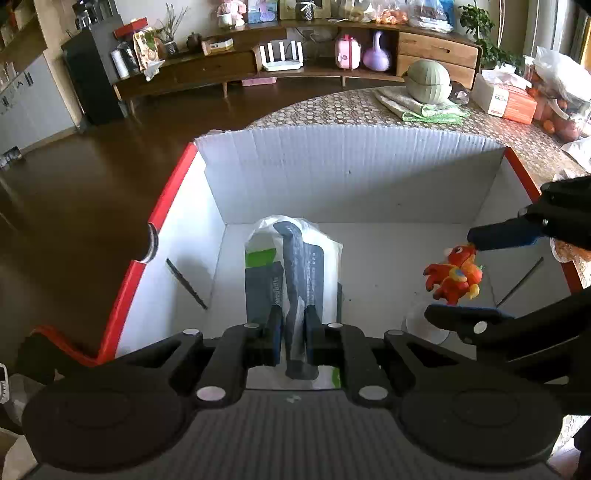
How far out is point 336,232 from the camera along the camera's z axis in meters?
0.272

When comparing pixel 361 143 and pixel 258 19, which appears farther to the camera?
pixel 258 19

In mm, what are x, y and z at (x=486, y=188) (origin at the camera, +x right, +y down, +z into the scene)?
(187, -57, 216)

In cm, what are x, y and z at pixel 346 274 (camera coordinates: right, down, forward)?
(4.8, 2.4, 24.4)

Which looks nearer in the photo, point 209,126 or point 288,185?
point 288,185

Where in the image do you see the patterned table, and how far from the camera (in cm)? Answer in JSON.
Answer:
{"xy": [351, 107], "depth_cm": 43.7}

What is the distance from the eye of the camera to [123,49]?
53.12 inches

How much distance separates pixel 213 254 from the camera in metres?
0.256

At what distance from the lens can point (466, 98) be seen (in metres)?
0.429

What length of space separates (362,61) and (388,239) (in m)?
1.623

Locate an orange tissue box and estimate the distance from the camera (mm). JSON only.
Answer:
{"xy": [506, 98], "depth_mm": 374}

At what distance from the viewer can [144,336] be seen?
0.471 feet

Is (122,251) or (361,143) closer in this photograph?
(361,143)

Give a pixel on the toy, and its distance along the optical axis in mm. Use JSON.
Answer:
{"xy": [454, 277], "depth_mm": 148}

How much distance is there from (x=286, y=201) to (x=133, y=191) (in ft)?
4.223

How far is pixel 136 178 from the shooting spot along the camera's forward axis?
50.92 inches

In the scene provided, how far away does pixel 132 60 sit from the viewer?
1.441 metres

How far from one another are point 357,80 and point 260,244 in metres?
1.856

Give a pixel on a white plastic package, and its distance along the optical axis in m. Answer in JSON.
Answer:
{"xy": [291, 258], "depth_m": 0.142}

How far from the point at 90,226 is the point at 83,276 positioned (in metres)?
0.305

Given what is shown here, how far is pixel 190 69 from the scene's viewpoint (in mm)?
1467

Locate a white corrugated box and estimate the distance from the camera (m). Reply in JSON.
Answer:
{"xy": [351, 166], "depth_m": 0.224}

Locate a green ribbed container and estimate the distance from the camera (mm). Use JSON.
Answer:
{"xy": [428, 81], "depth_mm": 377}
